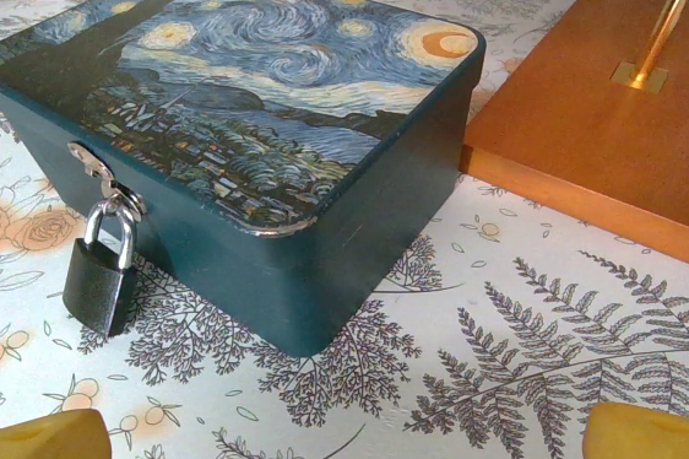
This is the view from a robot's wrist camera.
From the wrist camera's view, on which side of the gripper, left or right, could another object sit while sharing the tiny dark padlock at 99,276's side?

left

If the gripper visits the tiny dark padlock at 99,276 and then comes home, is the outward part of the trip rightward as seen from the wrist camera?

no

